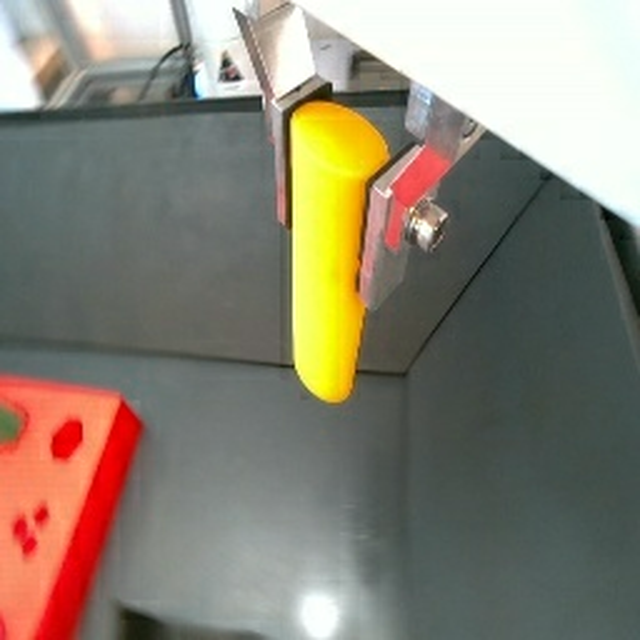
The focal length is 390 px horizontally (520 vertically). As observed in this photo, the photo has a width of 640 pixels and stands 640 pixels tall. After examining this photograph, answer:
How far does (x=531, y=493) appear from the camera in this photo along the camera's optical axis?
0.28 m

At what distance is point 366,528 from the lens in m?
0.37

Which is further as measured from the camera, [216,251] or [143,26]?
[143,26]

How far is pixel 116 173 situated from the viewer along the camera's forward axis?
45.2 cm

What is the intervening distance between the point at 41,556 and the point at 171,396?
0.541 feet

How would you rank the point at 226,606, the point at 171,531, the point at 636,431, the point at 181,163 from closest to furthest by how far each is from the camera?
the point at 636,431
the point at 226,606
the point at 171,531
the point at 181,163

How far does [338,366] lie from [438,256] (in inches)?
10.10

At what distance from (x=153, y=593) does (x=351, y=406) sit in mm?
236

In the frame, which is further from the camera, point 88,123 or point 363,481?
point 88,123

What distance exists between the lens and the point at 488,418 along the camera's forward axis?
0.33m

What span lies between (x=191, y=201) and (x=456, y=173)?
0.28 metres

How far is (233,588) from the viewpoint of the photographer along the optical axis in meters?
0.36

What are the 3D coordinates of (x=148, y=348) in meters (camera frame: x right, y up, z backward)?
(-0.203, -0.024, -0.485)

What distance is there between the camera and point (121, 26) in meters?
0.83

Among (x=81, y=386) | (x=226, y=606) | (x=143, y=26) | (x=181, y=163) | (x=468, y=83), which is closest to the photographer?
(x=468, y=83)

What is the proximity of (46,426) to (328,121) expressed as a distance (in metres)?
0.42

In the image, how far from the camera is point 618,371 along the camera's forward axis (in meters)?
0.26

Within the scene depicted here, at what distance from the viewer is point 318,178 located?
118 millimetres

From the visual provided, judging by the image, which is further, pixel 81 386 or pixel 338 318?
pixel 81 386

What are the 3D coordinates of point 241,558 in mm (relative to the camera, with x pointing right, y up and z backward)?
(-67, -168, -369)

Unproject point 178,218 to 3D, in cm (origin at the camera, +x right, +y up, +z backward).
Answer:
(-15.2, 8.9, -44.6)

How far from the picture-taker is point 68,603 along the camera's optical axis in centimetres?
35.0

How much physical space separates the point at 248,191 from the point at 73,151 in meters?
0.22
